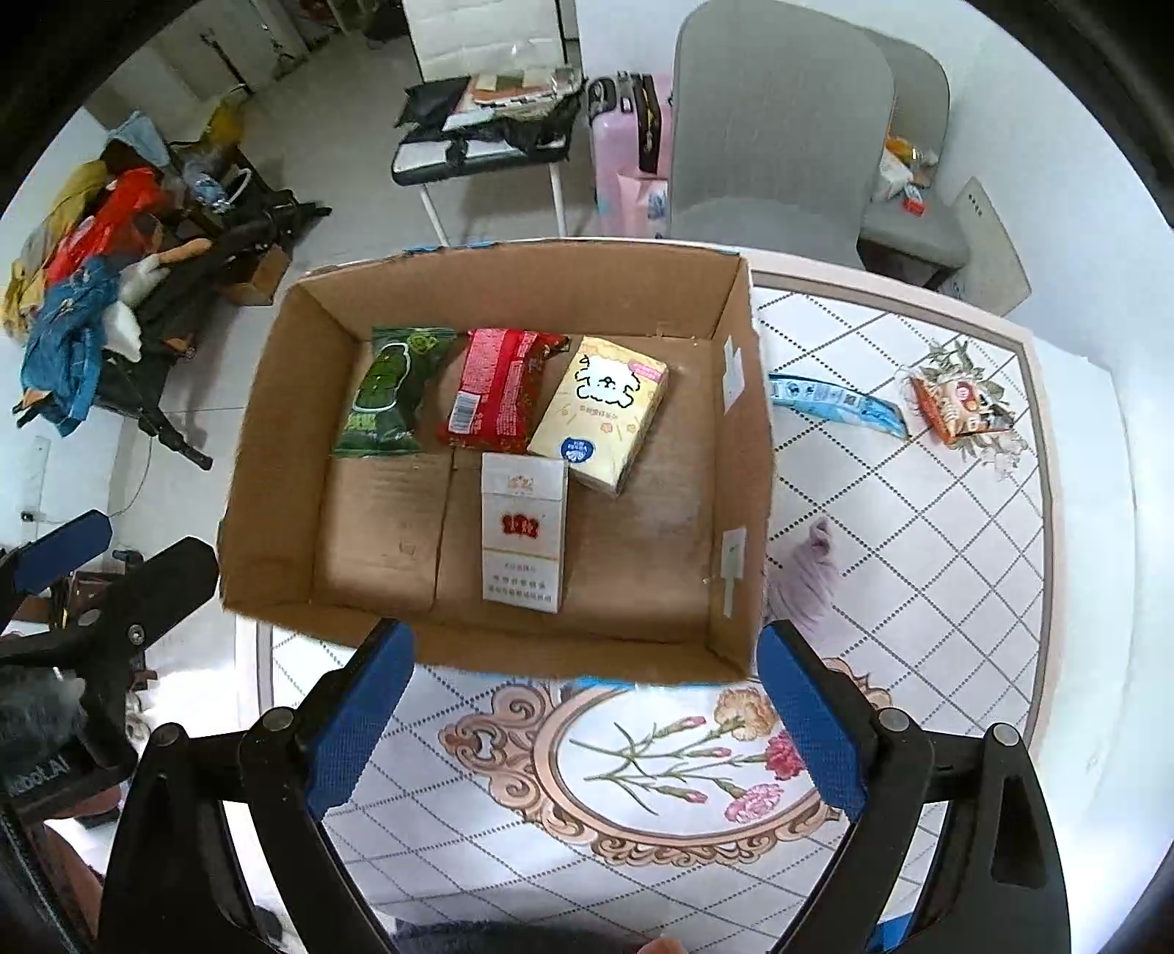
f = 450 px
> To narrow the gap between the green packet at column 384, row 392 and the pale yellow tissue pack by nudging only the pale yellow tissue pack, which side of the pale yellow tissue pack do you touch, right or left, in the camera's view?
(A) left
(B) right
(B) right
> Turn this photo 90° to the right: does the pale yellow tissue pack end up above or below the green packet at column 384, row 392?
(A) below
(B) above
(A) below
